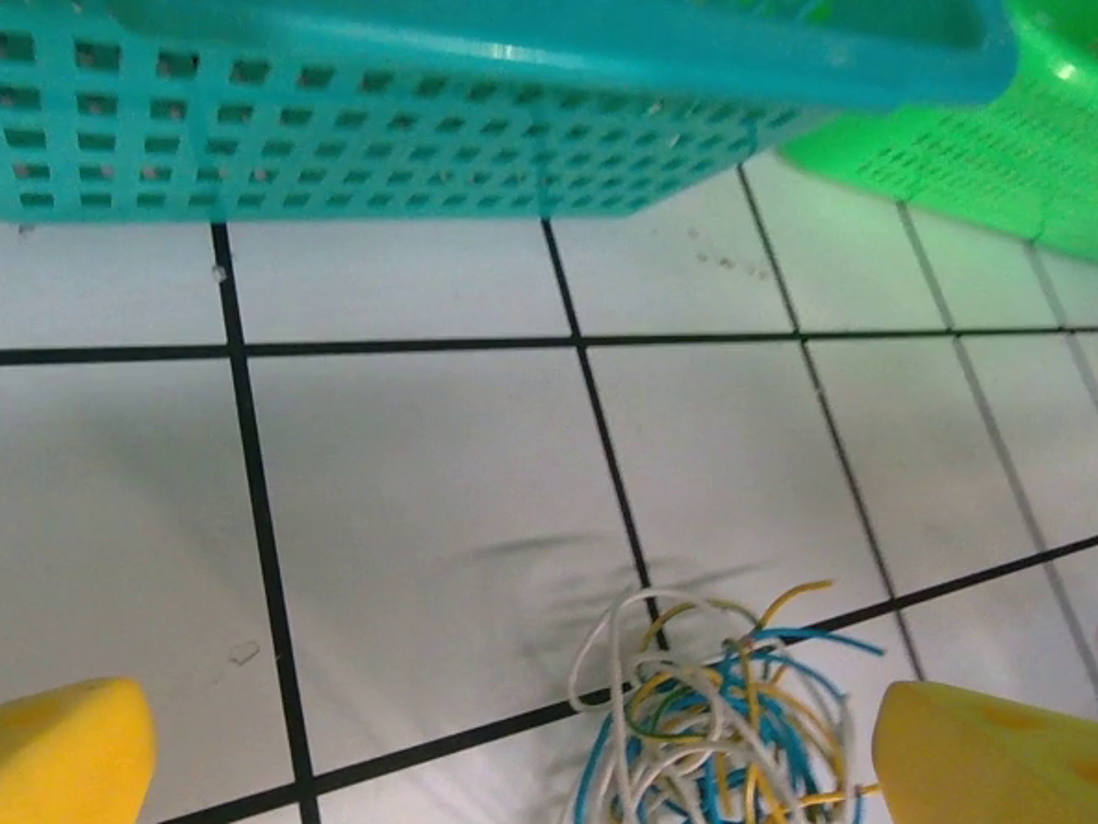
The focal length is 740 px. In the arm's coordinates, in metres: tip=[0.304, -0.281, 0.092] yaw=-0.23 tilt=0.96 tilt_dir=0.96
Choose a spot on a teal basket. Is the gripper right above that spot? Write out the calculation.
Teal basket: at (375, 112)
Spot straight below the gripper: (338, 732)
Error right in the picture ≈ -0.021 m (measured in the arm's xy plane; from this camera angle, the point appears right of the landing spot)
Error up in the picture ≈ 0.106 m
Picture right, in the arm's axes = (cos(yaw), sin(yaw)) = (cos(-0.23), sin(-0.23)) = (0.974, -0.228)
Picture up, in the arm's axes = (-sin(yaw), cos(yaw)) = (0.228, 0.974)
Move = error right · picture right + error up · picture up = -0.021 · (0.974, -0.228) + 0.106 · (0.228, 0.974) = (0.004, 0.108) m
Goal = tip + move = (0.304, -0.281) + (0.004, 0.108) = (0.308, -0.173) m
Length of the move = √(0.004² + 0.108²) = 0.108 m
Lined up (within 0.02 m)? 0.108 ≥ 0.02, so no
